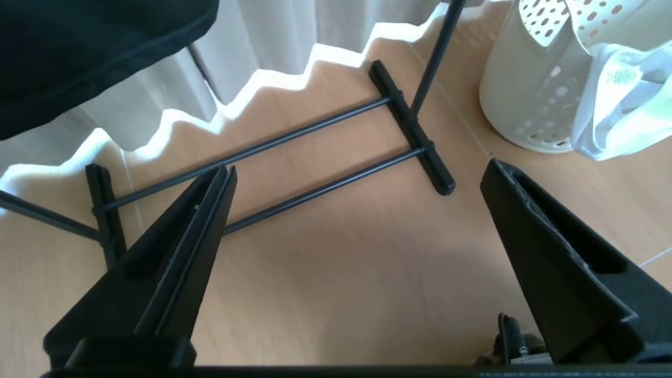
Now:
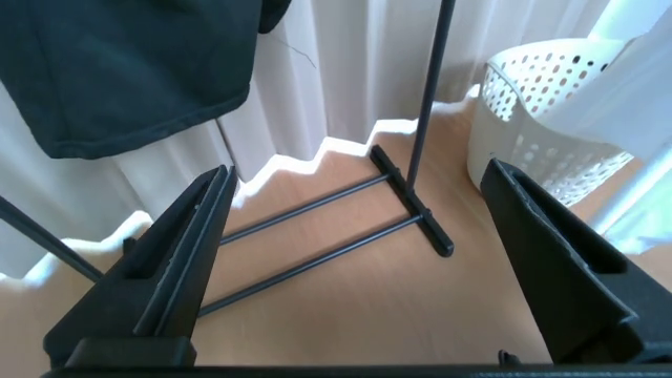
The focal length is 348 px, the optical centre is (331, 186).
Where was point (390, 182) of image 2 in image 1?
[390, 106]
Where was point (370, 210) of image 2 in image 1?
[366, 139]
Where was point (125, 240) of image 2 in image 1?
[87, 166]
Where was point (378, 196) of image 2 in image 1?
[376, 123]
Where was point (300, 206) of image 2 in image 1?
[288, 131]
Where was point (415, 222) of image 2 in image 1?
[415, 155]
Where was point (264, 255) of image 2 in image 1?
[247, 188]
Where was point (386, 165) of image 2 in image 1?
[388, 86]
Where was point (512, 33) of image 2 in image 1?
out of view
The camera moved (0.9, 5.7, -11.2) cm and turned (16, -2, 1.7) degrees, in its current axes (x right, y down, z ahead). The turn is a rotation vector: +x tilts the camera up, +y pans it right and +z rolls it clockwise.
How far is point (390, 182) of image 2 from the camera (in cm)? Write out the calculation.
Match in image 1: (390, 106)
Lens distortion: small
With the camera's turn undone = (390, 106) rotated by (-16, 2, -1.7) degrees = (400, 203)
Parallax in y = 203 - 182 = 21 px
Pixels from centre = 203 - 186 = 17 px
Depth = (focal length × move down - pixels from centre × move ahead) / parallax = (348 × 5.7 - 17 × (-11.2)) / 21 = (1983.6 - (-190.4)) / 21 = 2174 / 21 = 103.5 cm
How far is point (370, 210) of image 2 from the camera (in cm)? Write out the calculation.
Match in image 1: (366, 139)
Lens distortion: small
With the camera's turn undone = (366, 139) rotated by (-16, 2, -1.7) degrees = (378, 236)
Parallax in y = 236 - 210 = 26 px
Pixels from centre = 236 - 186 = 50 px
Depth = (focal length × move down - pixels from centre × move ahead) / parallax = (348 × 5.7 - 50 × (-11.2)) / 26 = (1983.6 - (-560)) / 26 = 2543.6 / 26 = 97.8 cm
